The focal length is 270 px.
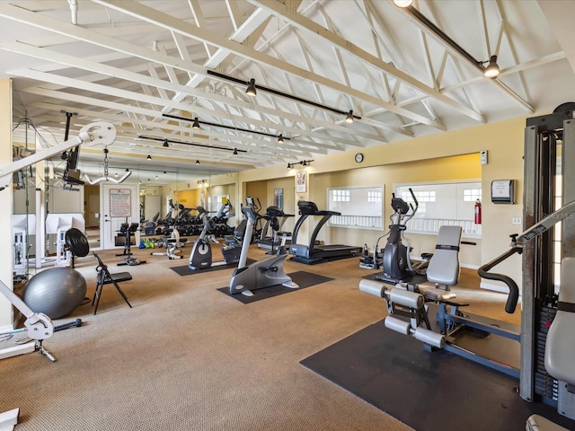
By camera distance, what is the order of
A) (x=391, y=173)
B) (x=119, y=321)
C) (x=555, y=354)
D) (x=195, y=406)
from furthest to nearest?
1. (x=391, y=173)
2. (x=119, y=321)
3. (x=195, y=406)
4. (x=555, y=354)

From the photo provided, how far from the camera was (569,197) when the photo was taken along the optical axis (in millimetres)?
1774

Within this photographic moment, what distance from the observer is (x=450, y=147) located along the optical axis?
547 centimetres

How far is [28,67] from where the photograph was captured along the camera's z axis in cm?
316

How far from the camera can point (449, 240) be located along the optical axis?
4.11 meters

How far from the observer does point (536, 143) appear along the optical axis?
1945 millimetres

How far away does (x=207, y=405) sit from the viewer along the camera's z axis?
1896 mm

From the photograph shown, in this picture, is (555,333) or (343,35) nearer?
(555,333)

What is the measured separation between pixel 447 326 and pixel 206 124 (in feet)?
17.5

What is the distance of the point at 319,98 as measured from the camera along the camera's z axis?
4.92m

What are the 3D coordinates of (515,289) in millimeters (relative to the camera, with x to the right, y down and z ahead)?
(1438, 468, 1715)

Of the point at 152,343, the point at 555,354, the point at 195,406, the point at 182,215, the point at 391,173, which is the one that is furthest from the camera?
the point at 182,215

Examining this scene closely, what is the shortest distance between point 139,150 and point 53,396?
7.27 metres

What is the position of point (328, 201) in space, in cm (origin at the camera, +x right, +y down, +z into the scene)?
(140, -48, 929)

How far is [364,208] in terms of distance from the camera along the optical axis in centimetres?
820

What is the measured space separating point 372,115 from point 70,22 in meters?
5.12

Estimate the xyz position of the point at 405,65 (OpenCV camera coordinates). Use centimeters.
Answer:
(184, -234, 423)

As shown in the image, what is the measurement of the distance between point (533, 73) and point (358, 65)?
8.15 ft

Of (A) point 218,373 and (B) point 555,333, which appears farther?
(A) point 218,373

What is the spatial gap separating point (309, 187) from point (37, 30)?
705cm

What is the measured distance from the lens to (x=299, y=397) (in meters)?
1.97

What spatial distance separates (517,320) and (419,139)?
4.01 meters

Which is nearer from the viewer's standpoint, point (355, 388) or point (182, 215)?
point (355, 388)
